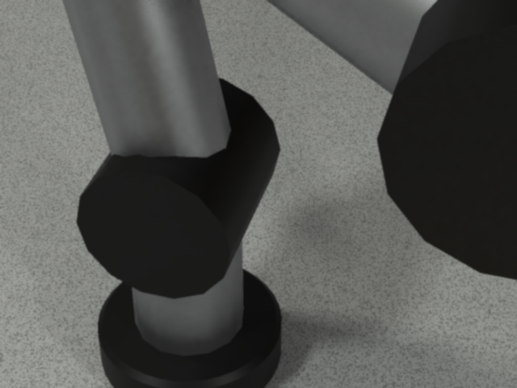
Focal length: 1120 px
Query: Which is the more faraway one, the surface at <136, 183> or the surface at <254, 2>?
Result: The surface at <254, 2>
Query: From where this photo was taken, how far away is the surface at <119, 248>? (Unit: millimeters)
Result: About 669 mm
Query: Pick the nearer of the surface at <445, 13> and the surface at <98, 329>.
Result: The surface at <445, 13>
